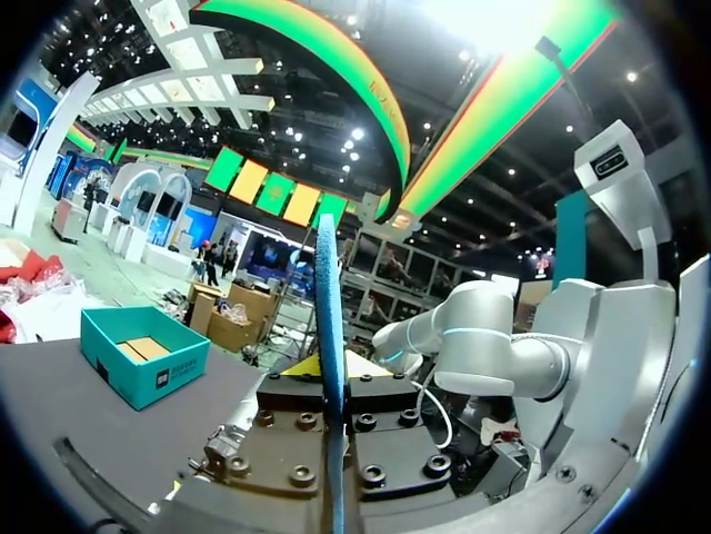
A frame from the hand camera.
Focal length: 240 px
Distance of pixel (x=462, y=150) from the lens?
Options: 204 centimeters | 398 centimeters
398 centimeters

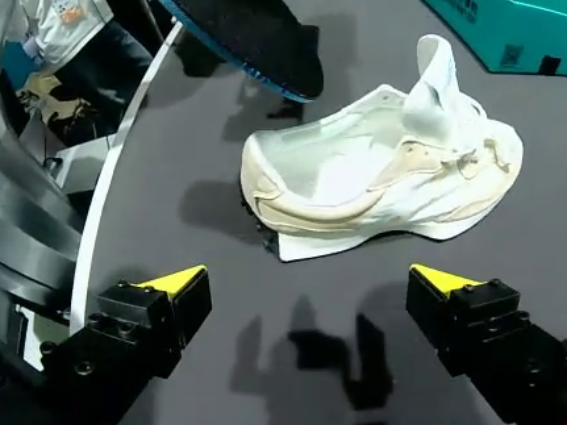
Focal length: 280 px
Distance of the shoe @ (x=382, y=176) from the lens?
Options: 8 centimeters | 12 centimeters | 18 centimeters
18 centimeters

